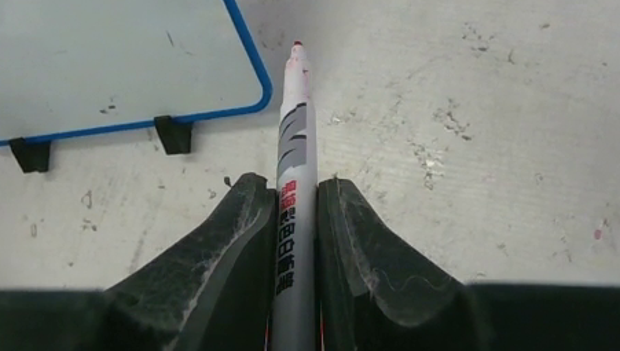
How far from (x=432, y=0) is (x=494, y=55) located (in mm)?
59

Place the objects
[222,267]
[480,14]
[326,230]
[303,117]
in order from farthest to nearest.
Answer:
[480,14], [303,117], [326,230], [222,267]

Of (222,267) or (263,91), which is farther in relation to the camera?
(263,91)

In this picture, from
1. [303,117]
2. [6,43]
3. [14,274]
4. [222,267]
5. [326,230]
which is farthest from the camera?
[14,274]

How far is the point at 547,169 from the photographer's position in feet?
1.17

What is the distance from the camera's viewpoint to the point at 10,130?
48.7 centimetres

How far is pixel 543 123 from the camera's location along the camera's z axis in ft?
1.19

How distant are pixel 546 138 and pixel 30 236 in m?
0.41

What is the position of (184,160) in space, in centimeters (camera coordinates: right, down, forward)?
(-9.5, -1.2, 45.7)

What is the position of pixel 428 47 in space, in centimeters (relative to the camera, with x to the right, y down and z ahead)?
(8.0, -8.7, 39.8)

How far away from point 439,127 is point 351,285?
318 millimetres

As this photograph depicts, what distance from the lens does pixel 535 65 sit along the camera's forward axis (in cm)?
36.9

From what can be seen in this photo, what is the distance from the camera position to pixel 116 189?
478 millimetres

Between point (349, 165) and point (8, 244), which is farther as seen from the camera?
point (8, 244)

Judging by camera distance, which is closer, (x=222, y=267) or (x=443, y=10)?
(x=222, y=267)

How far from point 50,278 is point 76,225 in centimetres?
4.8

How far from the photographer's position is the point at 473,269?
36.6cm

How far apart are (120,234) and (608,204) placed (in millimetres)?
343

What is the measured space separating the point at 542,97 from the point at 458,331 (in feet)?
1.19

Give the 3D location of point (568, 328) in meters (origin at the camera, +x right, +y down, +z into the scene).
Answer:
(0.013, 0.008, 0.032)

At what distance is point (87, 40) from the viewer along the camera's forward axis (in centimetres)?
40.2

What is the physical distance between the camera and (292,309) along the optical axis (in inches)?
4.42

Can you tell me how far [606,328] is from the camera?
3.2 centimetres
